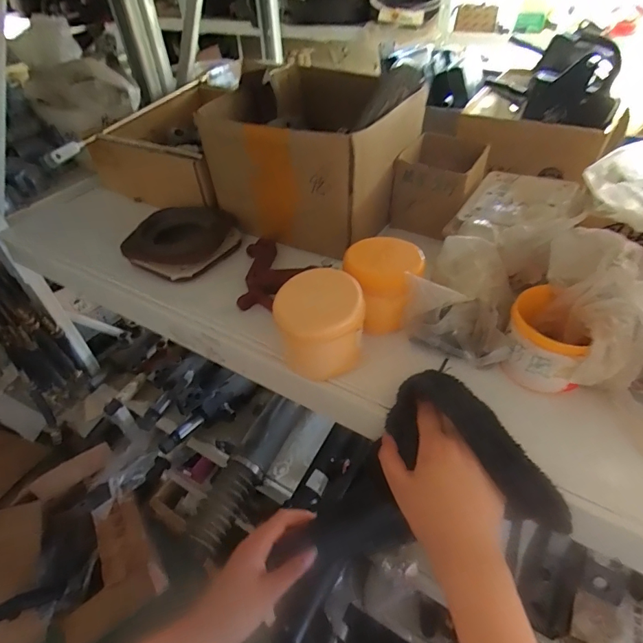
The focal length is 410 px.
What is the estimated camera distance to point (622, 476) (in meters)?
0.371

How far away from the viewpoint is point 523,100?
0.584 m

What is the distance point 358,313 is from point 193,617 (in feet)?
0.990

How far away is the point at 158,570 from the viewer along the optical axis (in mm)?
1107

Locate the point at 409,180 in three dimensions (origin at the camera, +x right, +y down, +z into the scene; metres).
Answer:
(0.119, -0.190, 0.550)

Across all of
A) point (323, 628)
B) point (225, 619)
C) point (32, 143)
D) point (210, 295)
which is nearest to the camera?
point (225, 619)

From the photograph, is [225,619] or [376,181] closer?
[225,619]

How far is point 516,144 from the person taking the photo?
587mm

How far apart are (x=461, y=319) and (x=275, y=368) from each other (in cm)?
20.1

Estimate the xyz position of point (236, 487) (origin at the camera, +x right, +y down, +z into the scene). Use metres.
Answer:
(-0.134, 0.263, 0.648)

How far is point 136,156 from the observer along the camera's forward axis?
59.9cm

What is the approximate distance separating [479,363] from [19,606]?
1.237m

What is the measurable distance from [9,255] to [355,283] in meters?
0.581

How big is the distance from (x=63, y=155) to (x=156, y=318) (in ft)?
0.941

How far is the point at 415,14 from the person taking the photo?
138.0 centimetres

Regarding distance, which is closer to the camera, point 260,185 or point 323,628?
point 260,185

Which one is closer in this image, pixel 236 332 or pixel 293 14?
pixel 236 332

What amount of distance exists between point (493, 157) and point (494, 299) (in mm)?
304

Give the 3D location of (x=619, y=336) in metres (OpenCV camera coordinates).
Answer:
(0.238, 0.012, 0.327)

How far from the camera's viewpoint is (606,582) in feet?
1.777

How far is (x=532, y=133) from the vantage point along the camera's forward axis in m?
0.574

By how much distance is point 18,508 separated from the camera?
1.200m

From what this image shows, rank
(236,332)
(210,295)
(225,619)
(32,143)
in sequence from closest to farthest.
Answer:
1. (225,619)
2. (236,332)
3. (210,295)
4. (32,143)
